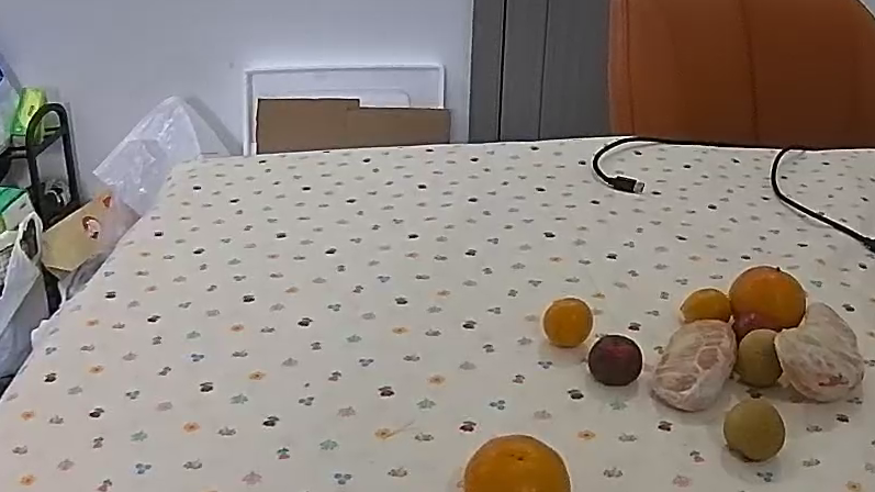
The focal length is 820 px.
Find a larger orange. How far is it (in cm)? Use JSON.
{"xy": [767, 295], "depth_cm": 43.0}
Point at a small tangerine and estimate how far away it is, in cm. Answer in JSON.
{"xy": [567, 323], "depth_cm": 41.5}
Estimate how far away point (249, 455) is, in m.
0.329
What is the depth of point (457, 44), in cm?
179.8
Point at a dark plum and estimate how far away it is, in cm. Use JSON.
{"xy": [614, 359], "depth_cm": 39.0}
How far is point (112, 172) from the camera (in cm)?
156.6
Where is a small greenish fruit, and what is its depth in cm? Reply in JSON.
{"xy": [753, 427], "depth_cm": 34.5}
